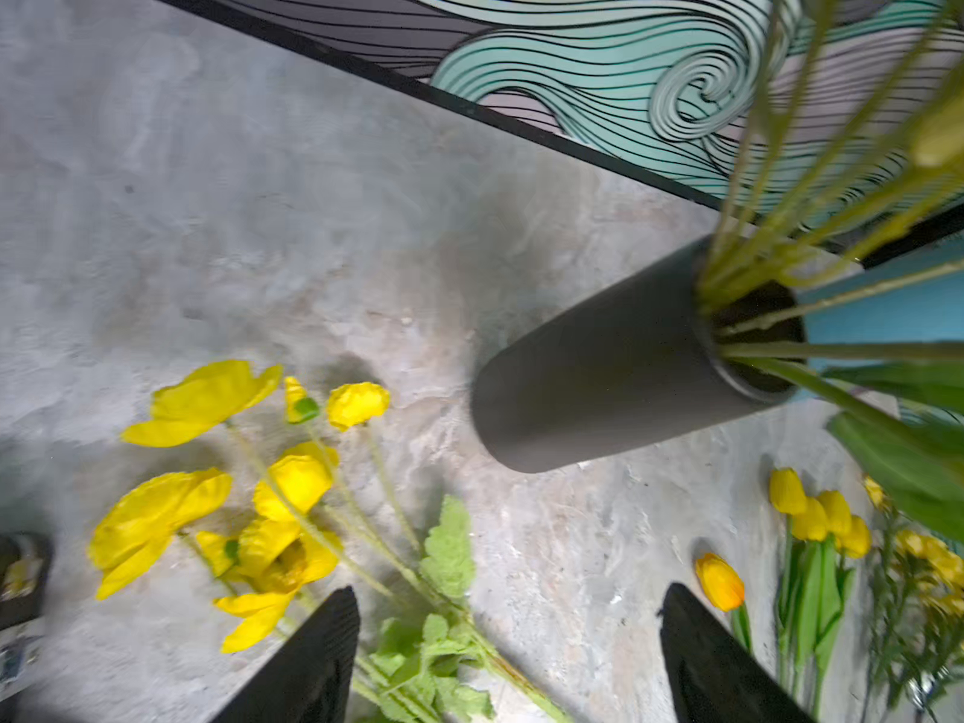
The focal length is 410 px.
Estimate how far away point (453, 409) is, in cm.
32.8
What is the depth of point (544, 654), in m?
0.309
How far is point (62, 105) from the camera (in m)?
0.271
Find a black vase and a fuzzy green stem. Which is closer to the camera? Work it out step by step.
Black vase: at (615, 379), depth: about 18.4 cm
Fuzzy green stem: at (309, 528), depth: about 24.3 cm
Comparison: 18.4 < 24.3
Closer to the camera: black vase
